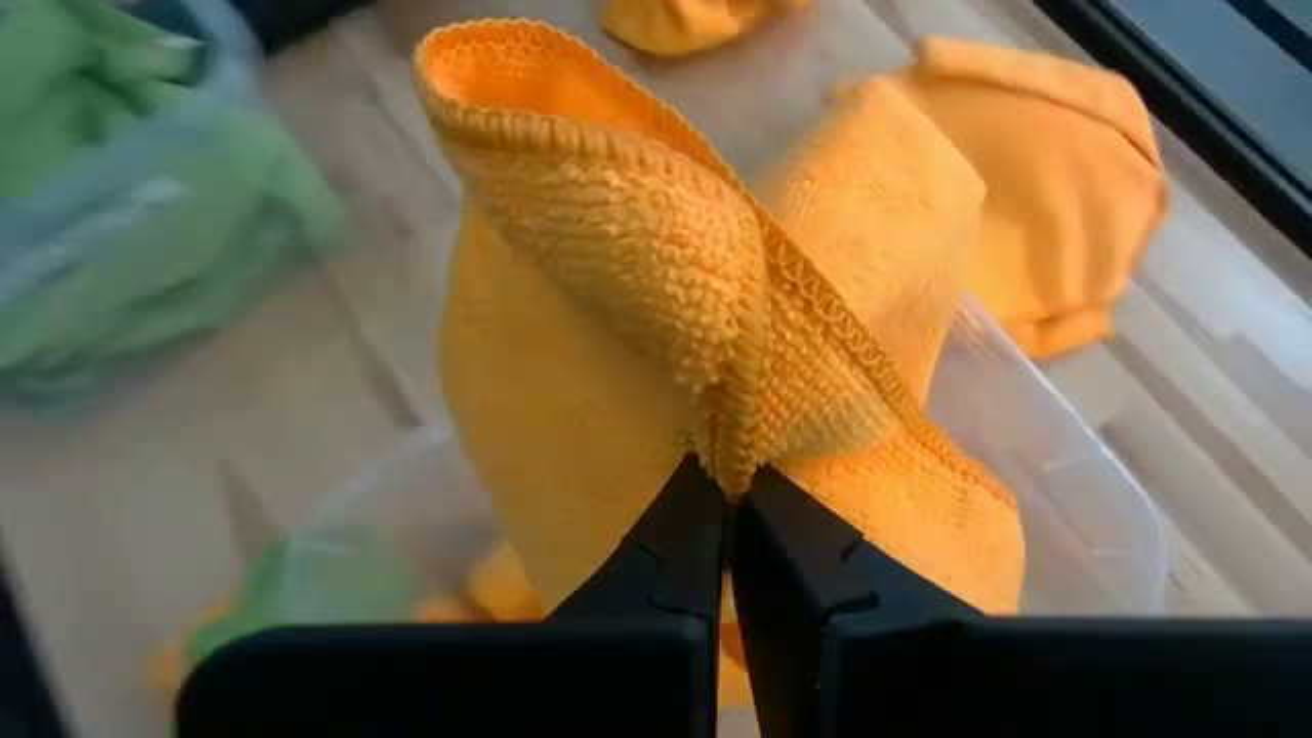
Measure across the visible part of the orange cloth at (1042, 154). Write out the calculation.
True span ≈ 17.6 cm
Opposite edges: (1007, 50), (1104, 335)
Span in the image = √((1104 - 1007)² + (335 - 50)²) = 301 px
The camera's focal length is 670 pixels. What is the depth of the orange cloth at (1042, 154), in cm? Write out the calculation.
Distance from the camera = focal length × true span / span in the image = 670 × 17.6 / 301 = 39.2 cm
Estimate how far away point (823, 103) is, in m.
0.440
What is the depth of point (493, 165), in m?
0.100
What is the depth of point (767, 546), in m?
0.077
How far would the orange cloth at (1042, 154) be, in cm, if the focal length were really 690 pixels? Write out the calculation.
Distance from the camera = focal length × true span / span in the image = 690 × 17.6 / 301 = 40.3 cm
